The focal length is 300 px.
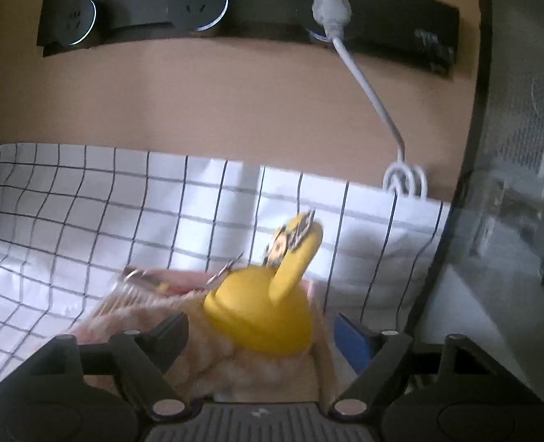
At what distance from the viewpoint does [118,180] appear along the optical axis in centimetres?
34.2

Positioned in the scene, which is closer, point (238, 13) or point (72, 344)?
point (72, 344)

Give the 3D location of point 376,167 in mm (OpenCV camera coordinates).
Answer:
(117, -61, 327)

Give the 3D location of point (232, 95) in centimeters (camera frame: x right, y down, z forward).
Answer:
(-4.1, -13.7, 31.3)

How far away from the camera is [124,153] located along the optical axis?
33.8cm

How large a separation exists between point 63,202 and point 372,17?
42.1 centimetres

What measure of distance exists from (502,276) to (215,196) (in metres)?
0.296

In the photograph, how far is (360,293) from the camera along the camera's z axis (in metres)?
0.335

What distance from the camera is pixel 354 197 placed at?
0.970ft

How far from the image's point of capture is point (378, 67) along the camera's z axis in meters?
0.290

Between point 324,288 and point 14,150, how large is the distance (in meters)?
0.480

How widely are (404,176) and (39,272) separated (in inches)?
17.33

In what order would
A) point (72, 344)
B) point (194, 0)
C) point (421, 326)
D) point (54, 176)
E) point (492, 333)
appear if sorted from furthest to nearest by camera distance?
1. point (54, 176)
2. point (421, 326)
3. point (194, 0)
4. point (492, 333)
5. point (72, 344)

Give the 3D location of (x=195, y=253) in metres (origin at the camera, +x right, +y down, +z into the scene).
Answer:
(-0.088, 0.037, 0.344)

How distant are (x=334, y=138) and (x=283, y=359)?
235 millimetres

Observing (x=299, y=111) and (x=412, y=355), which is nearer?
(x=412, y=355)

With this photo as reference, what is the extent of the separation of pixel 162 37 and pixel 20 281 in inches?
13.53

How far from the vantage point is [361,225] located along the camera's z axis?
0.301 m

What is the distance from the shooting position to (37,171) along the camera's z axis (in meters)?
0.333

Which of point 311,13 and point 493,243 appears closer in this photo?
point 493,243

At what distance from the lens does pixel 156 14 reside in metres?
0.258

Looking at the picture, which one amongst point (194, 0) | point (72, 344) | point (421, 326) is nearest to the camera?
point (72, 344)

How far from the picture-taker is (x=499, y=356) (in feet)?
0.536
